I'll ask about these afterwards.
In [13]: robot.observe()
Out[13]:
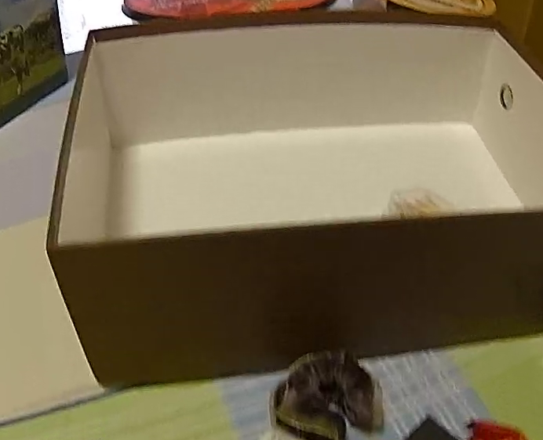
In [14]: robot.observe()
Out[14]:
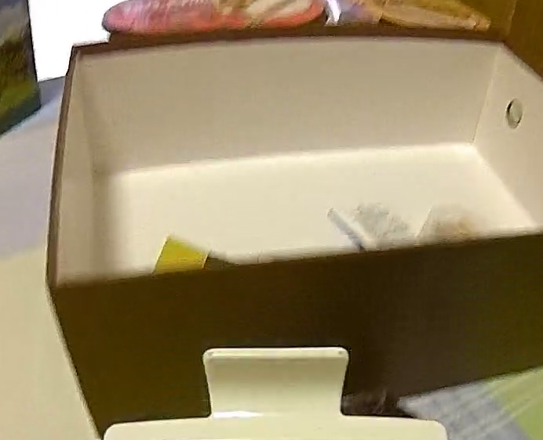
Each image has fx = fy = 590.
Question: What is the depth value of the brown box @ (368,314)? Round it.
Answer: about 25 cm

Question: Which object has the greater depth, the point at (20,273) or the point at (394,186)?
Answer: the point at (394,186)

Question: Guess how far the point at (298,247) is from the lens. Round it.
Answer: about 40 cm

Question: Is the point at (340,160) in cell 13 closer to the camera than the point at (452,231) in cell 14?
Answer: no

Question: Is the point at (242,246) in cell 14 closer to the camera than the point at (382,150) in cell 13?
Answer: yes

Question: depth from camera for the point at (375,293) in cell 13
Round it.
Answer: about 30 cm

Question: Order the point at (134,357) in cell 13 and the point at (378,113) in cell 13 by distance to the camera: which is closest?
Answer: the point at (134,357) in cell 13

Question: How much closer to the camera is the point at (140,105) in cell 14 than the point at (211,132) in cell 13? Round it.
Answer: 8 cm

